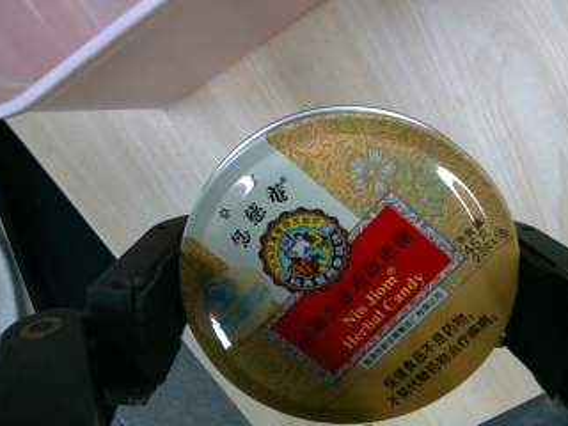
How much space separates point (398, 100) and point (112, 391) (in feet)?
0.641

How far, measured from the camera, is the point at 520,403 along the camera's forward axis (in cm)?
25.7

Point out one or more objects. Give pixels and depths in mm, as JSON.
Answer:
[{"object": "round gold candy tin", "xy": [345, 267], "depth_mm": 69}]

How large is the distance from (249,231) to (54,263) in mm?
311

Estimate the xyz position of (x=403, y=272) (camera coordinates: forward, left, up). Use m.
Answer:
(0.068, -0.022, -0.011)

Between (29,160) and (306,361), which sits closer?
(306,361)

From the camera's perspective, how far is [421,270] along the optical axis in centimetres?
6.8

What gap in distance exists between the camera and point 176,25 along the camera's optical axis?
0.106 meters

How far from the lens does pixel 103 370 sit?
67 millimetres

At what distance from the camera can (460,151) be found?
0.064 m

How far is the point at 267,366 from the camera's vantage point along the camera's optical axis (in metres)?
0.075

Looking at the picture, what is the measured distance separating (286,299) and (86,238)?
0.953ft

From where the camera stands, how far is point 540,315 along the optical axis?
67mm

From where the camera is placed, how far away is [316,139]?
0.209 ft

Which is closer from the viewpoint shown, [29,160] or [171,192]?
[171,192]

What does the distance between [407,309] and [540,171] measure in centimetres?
19.9

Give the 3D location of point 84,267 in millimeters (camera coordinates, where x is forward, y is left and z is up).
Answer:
(321, 162, -44)

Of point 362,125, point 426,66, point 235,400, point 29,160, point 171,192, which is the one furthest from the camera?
point 29,160
